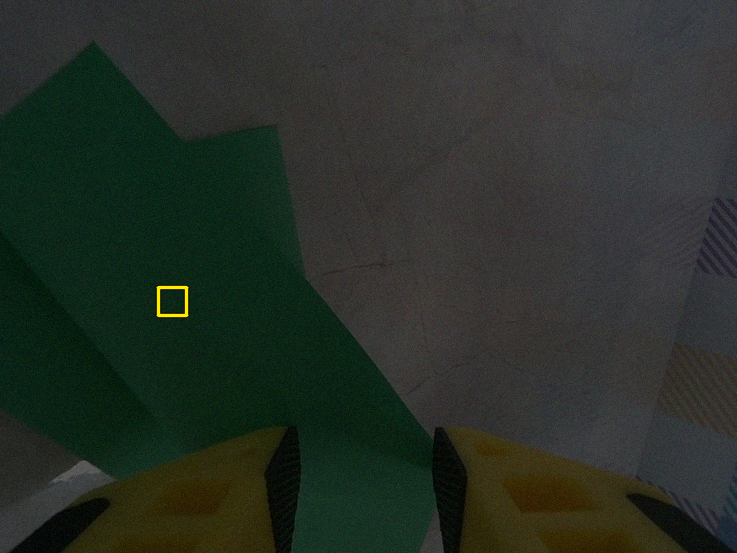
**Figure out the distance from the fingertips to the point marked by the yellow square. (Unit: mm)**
Around 49 mm.

